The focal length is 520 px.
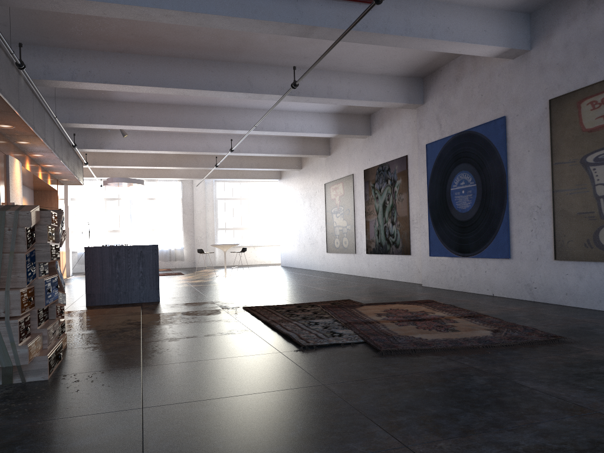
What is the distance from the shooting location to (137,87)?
8315 mm

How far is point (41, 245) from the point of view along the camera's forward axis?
162 inches

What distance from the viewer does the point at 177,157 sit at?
16813 mm

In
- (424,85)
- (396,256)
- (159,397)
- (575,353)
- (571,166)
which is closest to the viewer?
(159,397)

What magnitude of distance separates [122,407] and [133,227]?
64.9 ft

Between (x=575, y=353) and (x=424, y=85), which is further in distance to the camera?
(x=424, y=85)

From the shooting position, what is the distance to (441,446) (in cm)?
231

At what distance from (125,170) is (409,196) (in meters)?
12.1

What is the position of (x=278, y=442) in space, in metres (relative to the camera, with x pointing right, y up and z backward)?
(-0.21, -0.94, -2.41)

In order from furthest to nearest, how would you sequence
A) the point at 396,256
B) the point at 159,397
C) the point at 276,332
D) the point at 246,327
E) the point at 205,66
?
the point at 396,256 > the point at 205,66 > the point at 246,327 > the point at 276,332 > the point at 159,397

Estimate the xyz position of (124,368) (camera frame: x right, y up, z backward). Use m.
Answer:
(-1.52, -1.00, -3.97)

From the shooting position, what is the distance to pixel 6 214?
3.73 metres

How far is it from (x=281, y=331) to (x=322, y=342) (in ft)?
2.64

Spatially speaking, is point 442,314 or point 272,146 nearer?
point 442,314

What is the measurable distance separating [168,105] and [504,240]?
747cm

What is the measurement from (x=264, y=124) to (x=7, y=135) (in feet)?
17.3

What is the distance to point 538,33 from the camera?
706cm

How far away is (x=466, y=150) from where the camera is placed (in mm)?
8656

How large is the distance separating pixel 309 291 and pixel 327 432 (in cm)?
733

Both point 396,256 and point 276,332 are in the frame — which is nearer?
point 276,332

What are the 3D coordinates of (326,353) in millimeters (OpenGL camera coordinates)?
(19, -950, -4291)

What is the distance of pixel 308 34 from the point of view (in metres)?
6.41

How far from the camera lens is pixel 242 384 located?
11.3 feet
